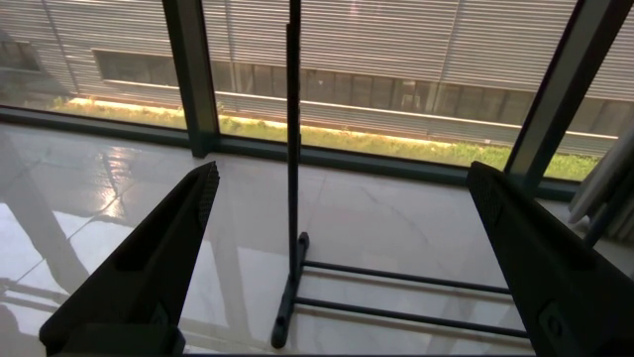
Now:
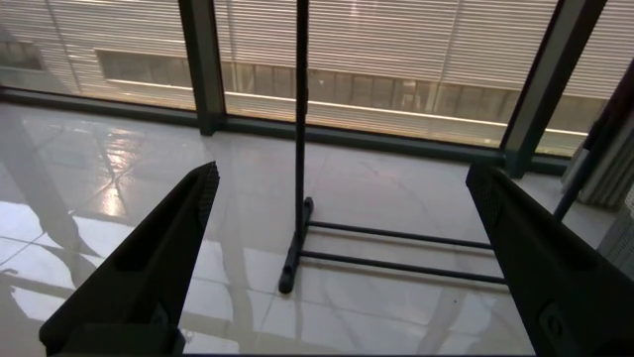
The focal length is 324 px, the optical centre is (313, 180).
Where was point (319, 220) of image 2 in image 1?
[315, 260]
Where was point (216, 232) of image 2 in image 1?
[205, 274]
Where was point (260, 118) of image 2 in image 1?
[254, 137]
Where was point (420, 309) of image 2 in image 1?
out of view
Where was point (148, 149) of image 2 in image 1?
[138, 175]
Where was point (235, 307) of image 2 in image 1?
out of view
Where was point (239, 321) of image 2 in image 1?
out of view
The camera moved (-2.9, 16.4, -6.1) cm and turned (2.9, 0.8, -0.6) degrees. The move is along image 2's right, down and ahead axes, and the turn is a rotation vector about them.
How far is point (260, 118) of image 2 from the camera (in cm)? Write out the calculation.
Match in image 1: (254, 137)
Lens distortion: small
Corrected for the turn = (254, 137) rotated by (-2.9, -0.8, 0.6) degrees = (250, 153)
Disparity in y = 153 - 118 = 35 px
Pixels from centre = 153 - 180 = -27 px
Depth = (focal length · move down - pixels from centre · move ahead) / disparity = (324 · 16.4 - (-27) · (-6.1)) / 35 = (5313.6 - 164.7) / 35 = 5148.9 / 35 = 147.1 cm
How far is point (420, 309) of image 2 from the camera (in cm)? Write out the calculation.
Match in image 1: out of view, so can't triangulate
Estimated depth ≈ 80.4 cm
